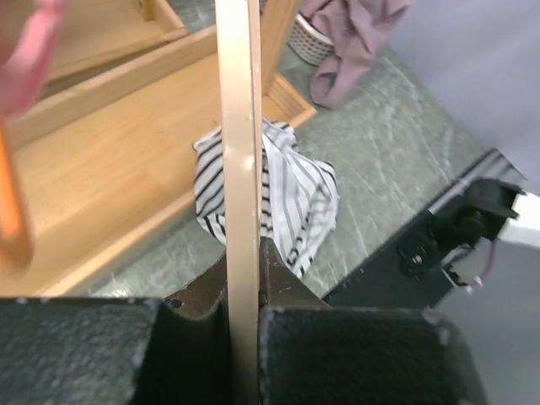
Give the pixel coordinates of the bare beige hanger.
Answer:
(239,126)

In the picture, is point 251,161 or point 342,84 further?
point 342,84

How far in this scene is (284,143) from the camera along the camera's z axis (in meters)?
0.510

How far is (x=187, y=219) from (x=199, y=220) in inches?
1.10

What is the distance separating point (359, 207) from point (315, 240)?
0.468 feet

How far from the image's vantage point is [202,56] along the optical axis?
1.938 feet

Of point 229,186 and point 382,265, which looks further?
point 382,265

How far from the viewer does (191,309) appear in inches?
2.76

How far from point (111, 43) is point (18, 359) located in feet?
2.123

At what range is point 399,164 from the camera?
63.9cm

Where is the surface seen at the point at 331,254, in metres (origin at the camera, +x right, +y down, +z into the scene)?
(0.100, 0.080, 0.530)

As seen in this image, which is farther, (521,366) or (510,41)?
(510,41)

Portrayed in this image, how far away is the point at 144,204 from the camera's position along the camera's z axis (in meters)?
0.474

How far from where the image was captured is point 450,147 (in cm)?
69.6

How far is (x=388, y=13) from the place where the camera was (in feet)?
1.882

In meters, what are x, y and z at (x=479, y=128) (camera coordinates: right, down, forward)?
(0.472, -0.170, 0.732)

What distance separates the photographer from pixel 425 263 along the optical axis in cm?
55.8

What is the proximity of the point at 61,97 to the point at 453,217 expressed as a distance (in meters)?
0.609
